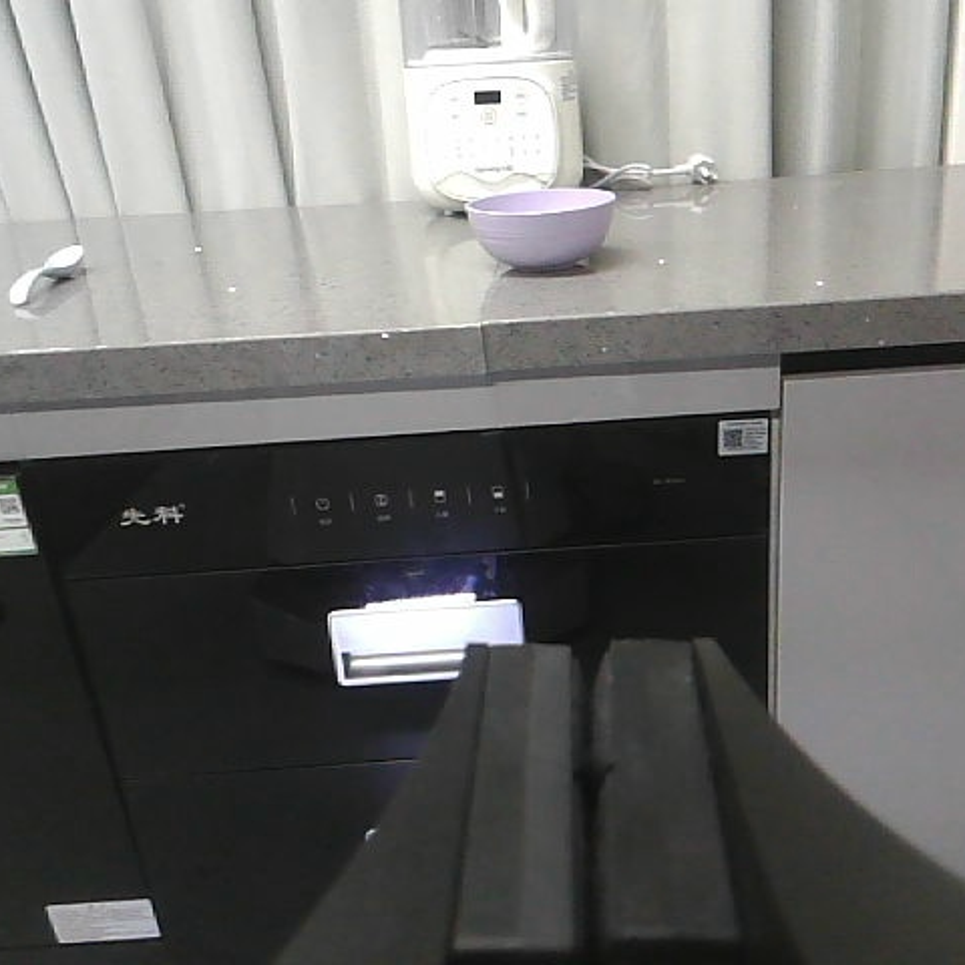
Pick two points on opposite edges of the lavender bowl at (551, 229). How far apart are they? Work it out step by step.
True size: about 11.5 cm
Opposite edges: (474, 234), (607, 226)
Size in the image = sqrt((607 - 474)^2 + (234 - 226)^2) = 133 px
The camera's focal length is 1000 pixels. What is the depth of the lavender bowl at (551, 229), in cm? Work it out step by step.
Distance = focal length * true size / size in the image = 1000 * 11.5 / 133 = 86.5 cm
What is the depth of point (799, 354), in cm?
78.7
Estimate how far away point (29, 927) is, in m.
0.97
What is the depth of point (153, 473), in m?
0.80
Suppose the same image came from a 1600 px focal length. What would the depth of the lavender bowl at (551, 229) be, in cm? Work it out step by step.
Distance = focal length * true size / size in the image = 1600 * 11.5 / 133 = 138.3 cm
